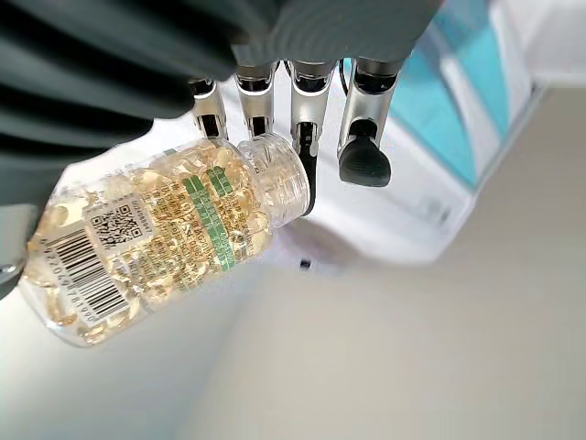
Less than 61 millimetres between the lens and the surface at (59, 303)?
no
